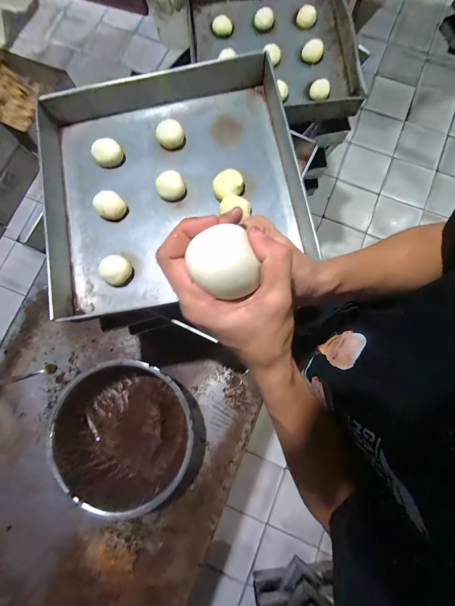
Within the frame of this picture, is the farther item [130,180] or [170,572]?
[170,572]

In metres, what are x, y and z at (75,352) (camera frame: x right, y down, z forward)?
(-0.477, 0.155, 0.761)

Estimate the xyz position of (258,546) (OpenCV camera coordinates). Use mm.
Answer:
(192, 1504, 1499)

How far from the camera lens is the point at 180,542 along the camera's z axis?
67.7 centimetres

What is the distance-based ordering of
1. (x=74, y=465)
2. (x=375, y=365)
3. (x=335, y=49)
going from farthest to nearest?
(x=335, y=49)
(x=74, y=465)
(x=375, y=365)

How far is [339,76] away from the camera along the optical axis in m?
0.70

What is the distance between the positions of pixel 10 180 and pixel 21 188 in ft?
0.24

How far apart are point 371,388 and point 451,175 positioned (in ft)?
7.68

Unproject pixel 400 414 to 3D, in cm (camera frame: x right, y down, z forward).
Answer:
(19.5, 12.5, 27.3)

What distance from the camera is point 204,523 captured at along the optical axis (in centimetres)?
67.1

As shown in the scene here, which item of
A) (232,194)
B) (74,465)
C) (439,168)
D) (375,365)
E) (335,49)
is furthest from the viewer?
(439,168)

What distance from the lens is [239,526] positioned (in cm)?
148.3

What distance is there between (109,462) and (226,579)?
4.481ft

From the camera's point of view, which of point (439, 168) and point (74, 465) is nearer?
point (74, 465)

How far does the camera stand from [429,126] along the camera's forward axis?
1905 millimetres

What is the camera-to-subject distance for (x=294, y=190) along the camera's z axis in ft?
1.54

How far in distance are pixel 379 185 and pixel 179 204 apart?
6.046ft

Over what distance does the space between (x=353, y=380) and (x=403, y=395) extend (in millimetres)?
53

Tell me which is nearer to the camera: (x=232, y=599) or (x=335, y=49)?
(x=335, y=49)

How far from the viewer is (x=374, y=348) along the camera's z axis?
31.2cm

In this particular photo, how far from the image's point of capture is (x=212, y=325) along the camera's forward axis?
0.590 feet

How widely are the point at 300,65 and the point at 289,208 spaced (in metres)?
0.62

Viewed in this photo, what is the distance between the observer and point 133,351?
0.75m
